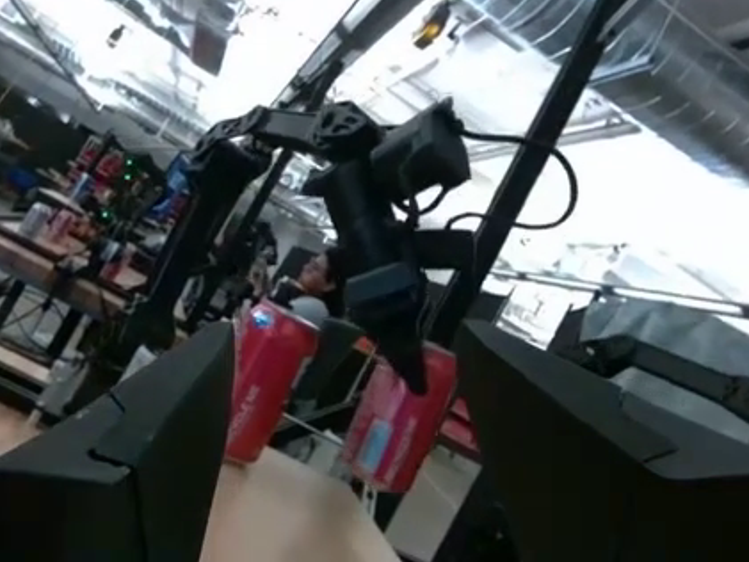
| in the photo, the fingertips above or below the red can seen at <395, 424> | Above. |
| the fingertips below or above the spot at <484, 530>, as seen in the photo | Above. |
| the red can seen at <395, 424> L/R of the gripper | Right. |
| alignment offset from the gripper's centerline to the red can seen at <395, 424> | Right: 6.7 cm and down: 23.7 cm. |
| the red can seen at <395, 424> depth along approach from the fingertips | 29.3 cm. |
